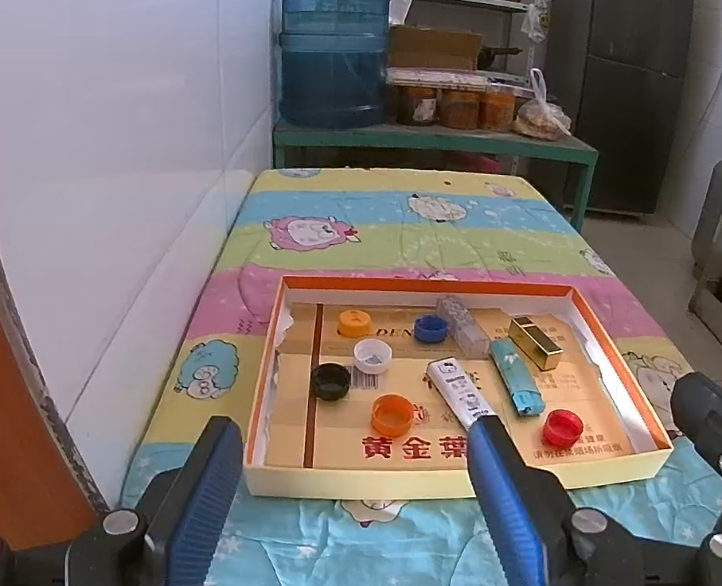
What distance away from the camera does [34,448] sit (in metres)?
0.198

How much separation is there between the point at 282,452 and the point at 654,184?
7.943 ft

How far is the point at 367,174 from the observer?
2.749 feet

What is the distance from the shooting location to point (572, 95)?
74.56 inches

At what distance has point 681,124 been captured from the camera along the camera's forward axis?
6.489 feet

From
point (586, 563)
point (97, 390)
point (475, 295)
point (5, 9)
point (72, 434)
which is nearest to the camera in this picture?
point (586, 563)

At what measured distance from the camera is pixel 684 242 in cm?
199.3

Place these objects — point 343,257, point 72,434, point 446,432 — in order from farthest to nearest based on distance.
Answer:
point 343,257 → point 446,432 → point 72,434

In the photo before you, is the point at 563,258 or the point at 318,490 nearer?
the point at 318,490

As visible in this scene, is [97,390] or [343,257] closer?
[97,390]

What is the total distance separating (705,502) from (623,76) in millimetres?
2089

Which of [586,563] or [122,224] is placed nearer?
[586,563]

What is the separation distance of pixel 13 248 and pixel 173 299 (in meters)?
0.235

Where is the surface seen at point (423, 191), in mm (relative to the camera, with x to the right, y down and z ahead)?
(102, -165, 779)

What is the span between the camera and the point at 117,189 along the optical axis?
29.9 cm

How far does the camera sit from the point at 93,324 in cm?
27.0

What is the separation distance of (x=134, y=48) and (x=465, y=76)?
0.984 metres

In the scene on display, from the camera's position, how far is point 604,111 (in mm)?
1889

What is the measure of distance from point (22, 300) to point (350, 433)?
0.234 meters

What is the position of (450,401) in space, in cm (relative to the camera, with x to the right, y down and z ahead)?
(6.8, 8.3, 36.2)

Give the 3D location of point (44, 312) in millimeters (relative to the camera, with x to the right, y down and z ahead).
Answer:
(-163, 9, 214)

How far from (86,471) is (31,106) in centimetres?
20.9

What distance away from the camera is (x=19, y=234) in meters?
0.189
